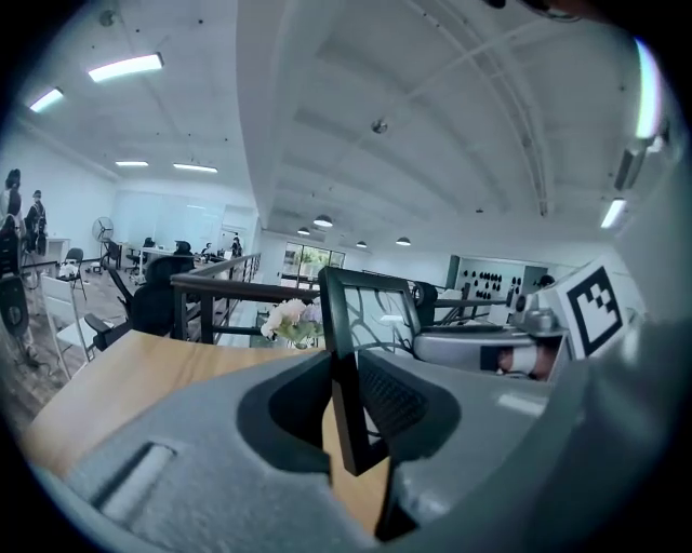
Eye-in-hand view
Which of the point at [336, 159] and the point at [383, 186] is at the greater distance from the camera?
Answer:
The point at [383, 186]
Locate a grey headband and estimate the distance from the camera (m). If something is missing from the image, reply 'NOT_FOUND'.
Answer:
NOT_FOUND
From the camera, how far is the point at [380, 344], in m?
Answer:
0.13 metres
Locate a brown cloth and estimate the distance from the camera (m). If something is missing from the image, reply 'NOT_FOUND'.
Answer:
NOT_FOUND
